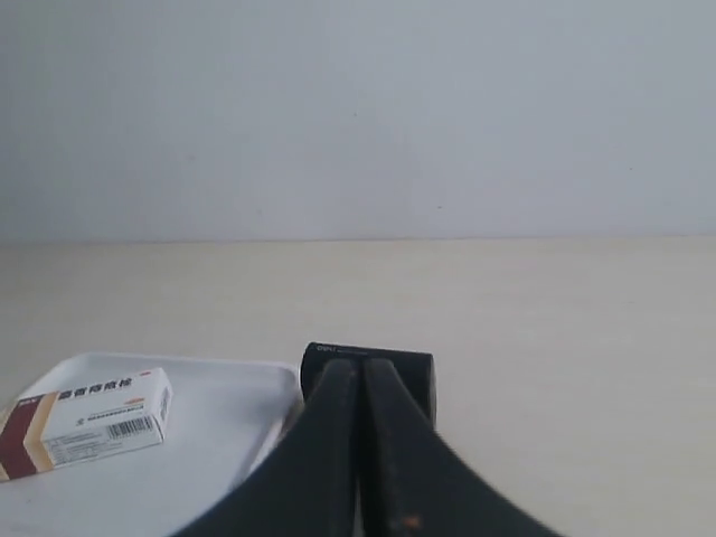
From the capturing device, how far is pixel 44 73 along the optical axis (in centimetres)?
75.3

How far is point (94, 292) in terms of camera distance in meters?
0.707

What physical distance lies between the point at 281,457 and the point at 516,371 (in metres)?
0.407

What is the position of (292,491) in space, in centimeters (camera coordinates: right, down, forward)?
(-0.8, 3.1, 7.0)

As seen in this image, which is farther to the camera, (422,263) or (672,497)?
(422,263)

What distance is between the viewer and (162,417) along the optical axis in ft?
1.478

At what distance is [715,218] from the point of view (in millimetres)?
596

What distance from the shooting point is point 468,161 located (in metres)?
0.641

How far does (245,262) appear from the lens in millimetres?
720

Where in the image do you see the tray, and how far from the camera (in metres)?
(214,446), 0.428 metres

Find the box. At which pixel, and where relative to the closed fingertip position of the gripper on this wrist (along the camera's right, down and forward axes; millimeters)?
(90,420), offset (-206, 103, 312)

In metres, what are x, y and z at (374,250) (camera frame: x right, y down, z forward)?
(0.022, 0.004, 0.697)

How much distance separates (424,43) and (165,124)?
364mm

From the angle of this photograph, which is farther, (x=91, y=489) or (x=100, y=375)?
(x=100, y=375)

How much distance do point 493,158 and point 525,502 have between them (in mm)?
390

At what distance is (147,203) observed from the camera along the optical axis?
816 mm

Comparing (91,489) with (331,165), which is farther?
(331,165)

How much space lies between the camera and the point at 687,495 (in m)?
0.334
